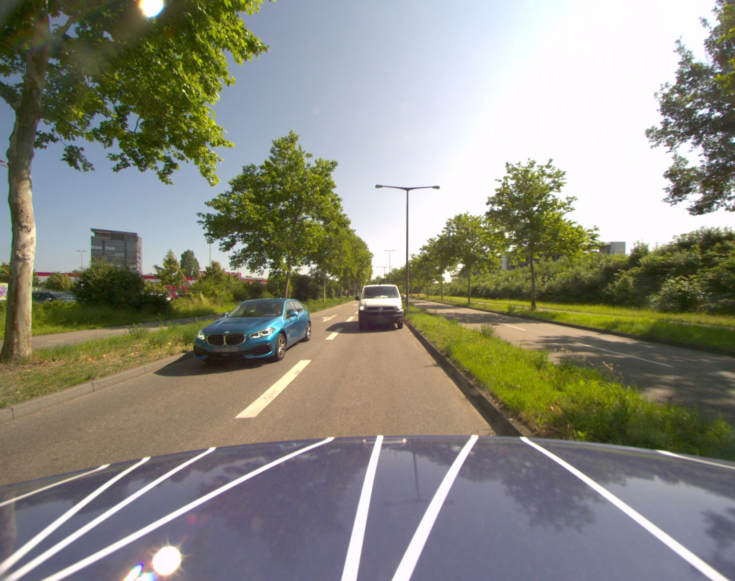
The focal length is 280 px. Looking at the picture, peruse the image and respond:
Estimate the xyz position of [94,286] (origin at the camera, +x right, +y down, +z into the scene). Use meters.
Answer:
(-14.75, -0.20, 16.00)

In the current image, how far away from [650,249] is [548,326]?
2512 centimetres

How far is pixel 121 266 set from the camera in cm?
1700

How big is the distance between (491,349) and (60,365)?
30.1ft

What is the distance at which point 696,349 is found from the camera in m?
7.70

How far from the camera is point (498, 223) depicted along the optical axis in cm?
2258

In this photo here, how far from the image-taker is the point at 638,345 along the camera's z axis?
9.17 metres

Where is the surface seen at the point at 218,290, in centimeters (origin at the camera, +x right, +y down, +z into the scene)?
(-1302, -1, 2538)

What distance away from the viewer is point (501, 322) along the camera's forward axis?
15.7 metres

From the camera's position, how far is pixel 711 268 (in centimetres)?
2042

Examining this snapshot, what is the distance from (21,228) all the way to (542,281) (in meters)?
48.2

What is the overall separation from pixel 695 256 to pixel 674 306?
6.61 m

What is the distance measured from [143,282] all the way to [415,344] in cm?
1754

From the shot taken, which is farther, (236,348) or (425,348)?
(425,348)

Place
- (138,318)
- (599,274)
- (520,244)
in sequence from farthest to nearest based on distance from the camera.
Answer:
(599,274) > (520,244) > (138,318)

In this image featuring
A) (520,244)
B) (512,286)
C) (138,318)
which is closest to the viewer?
(138,318)

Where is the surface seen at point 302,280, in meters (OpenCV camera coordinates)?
(-11.01, -1.65, 49.05)

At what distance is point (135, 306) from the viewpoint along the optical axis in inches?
675

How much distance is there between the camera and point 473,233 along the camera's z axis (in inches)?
1386

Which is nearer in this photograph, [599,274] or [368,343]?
[368,343]

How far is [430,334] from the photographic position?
9007mm

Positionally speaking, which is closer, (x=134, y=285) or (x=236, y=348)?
(x=236, y=348)

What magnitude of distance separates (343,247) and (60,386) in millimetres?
29604
